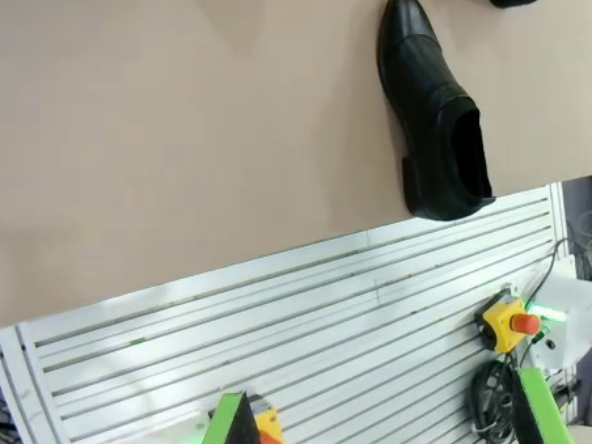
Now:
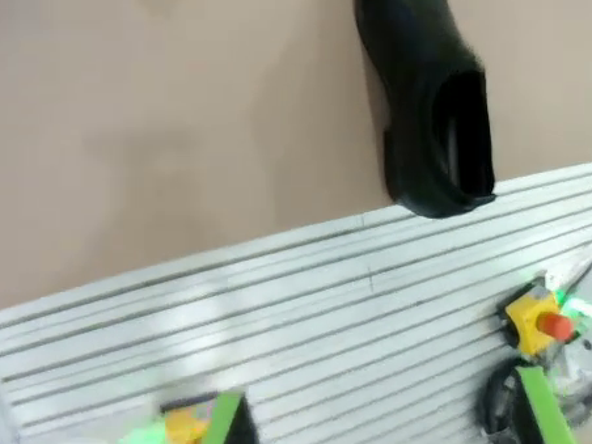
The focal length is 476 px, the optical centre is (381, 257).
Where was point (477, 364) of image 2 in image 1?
[463, 366]
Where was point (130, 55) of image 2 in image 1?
[221, 91]
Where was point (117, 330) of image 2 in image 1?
[168, 341]
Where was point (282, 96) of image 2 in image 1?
[331, 131]
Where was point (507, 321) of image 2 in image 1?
[484, 326]
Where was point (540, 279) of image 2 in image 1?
[506, 290]
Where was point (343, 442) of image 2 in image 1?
[360, 441]
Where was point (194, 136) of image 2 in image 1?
[271, 158]
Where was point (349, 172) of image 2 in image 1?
[379, 190]
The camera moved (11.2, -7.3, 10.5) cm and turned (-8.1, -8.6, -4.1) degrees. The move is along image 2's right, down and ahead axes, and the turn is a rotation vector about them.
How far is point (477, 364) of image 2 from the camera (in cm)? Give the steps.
Match in image 1: (463, 366)
Lens distortion: small
With the camera's turn undone = (463, 366) rotated by (8.1, 8.6, 4.1) degrees = (530, 308)
Disparity in y = 308 − 364 = -56 px
Pixels from centre = 308 − 257 = 51 px
Depth = (focal length × move down − pixels from centre × move ahead) / disparity = (476 × (-7.3) − 51 × 10.5) / (-56) = (-3474.8 − 535.5) / (-56) = -4010.3 / (-56) = 71.6 cm
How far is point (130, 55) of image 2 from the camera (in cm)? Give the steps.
Match in image 1: (221, 91)
Lens distortion: too large to triangulate
Depth by eye ≈ 29.9 cm
